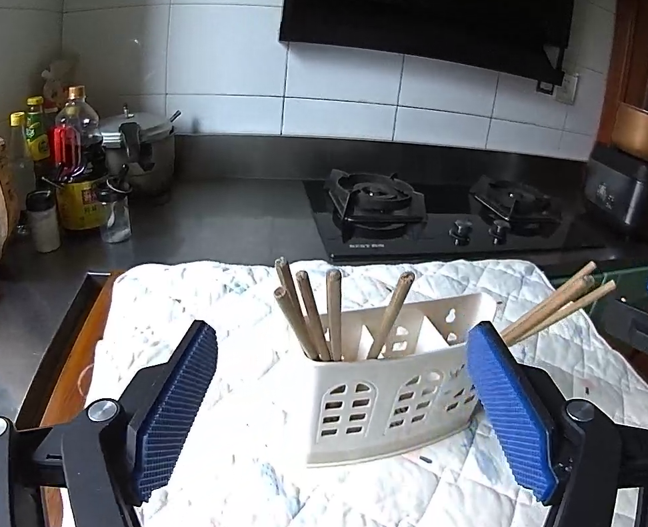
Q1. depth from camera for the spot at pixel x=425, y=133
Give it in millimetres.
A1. 1159 mm

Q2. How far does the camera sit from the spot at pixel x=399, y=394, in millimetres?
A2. 322 mm

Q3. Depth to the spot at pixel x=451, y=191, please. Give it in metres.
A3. 1.169 m

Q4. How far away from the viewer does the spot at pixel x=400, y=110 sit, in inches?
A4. 43.8 in

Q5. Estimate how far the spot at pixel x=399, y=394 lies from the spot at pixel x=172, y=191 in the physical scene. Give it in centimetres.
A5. 83.7 cm

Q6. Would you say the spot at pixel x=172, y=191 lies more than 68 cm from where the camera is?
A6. yes

